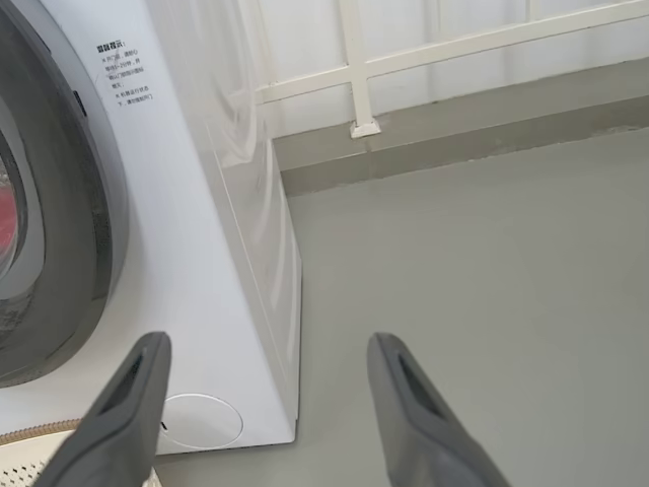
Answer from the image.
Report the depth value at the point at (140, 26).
0.350 metres
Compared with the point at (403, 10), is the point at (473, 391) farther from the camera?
no
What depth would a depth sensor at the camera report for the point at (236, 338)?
0.504 metres
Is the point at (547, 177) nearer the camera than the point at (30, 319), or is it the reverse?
the point at (30, 319)
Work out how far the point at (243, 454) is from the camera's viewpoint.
0.615 metres
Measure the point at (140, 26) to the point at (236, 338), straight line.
0.301 metres
